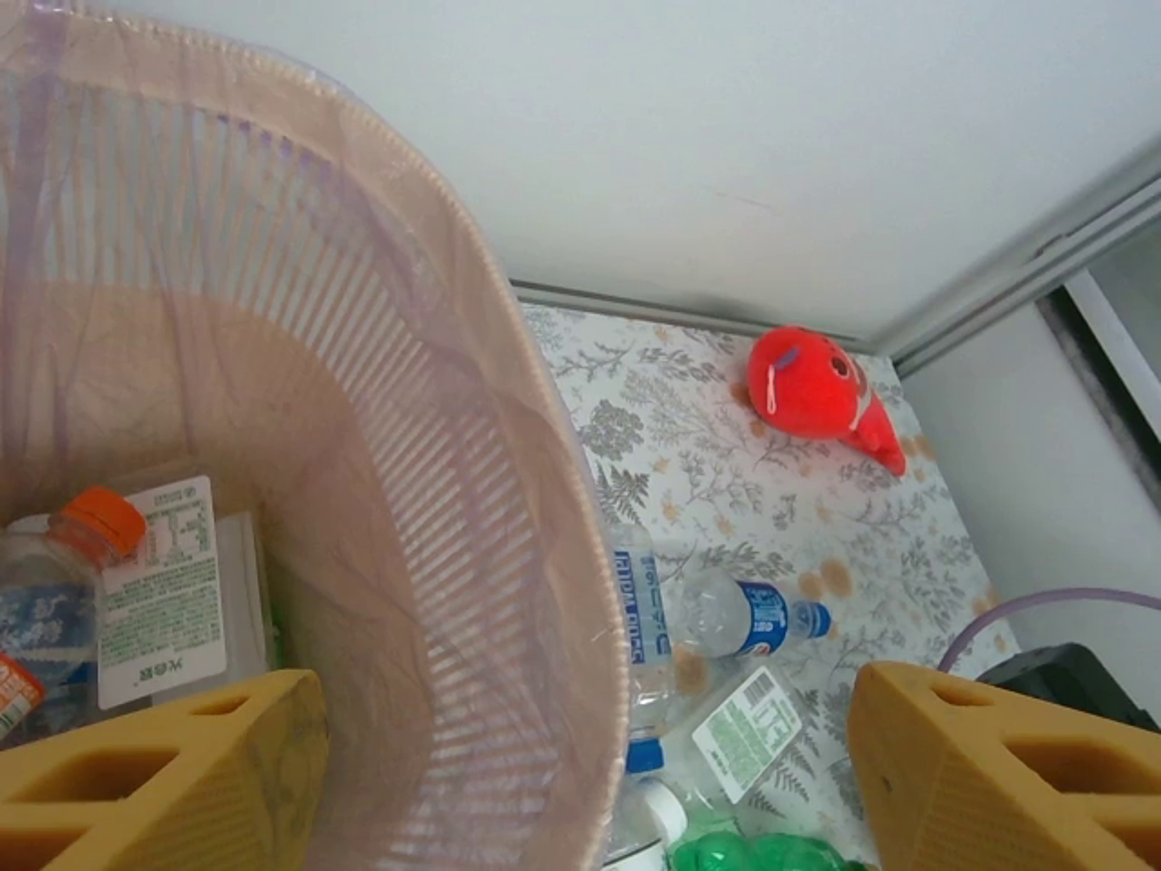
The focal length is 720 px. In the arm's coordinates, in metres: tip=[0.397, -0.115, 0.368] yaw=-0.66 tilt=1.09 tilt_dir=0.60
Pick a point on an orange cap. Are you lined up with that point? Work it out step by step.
Orange cap: pixel (91, 523)
Where the gripper would land if lowered vertically: (242, 837)
Error right in the image ~ -0.096 m
Error up in the image ~ 0.105 m
Image right, in the arm's axes = (cos(yaw), sin(yaw)) = (cos(-0.66), sin(-0.66)) = (0.790, -0.613)
Image up, in the arm's axes = (-sin(yaw), cos(yaw)) = (0.613, 0.790)
Move = error right * image right + error up * image up = -0.096 * (0.790, -0.613) + 0.105 * (0.613, 0.790) = (-0.011, 0.142) m
New position = tip + move = (0.397, -0.115) + (-0.011, 0.142) = (0.386, 0.027) m
Length of the move = sqrt((-0.011)**2 + 0.142**2) = 0.142 m
Lined up (within 0.02 m)? 0.142 >= 0.02, so no
